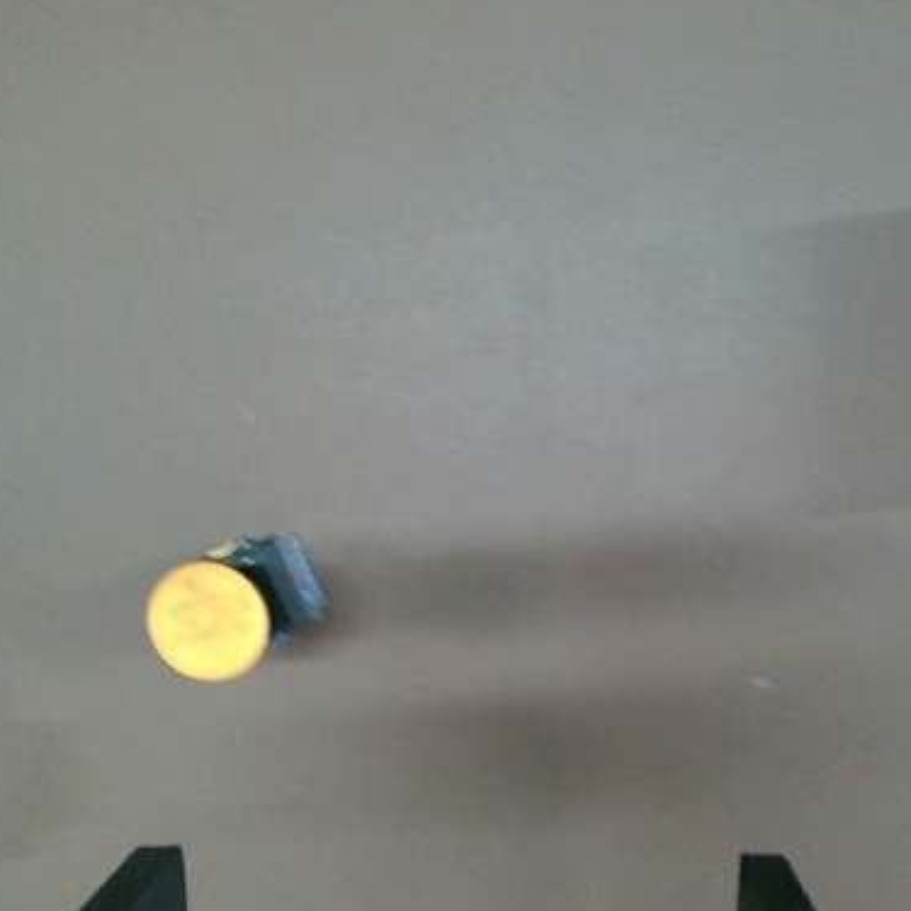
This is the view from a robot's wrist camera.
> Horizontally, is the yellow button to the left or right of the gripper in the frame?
left
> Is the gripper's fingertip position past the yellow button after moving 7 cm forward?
No
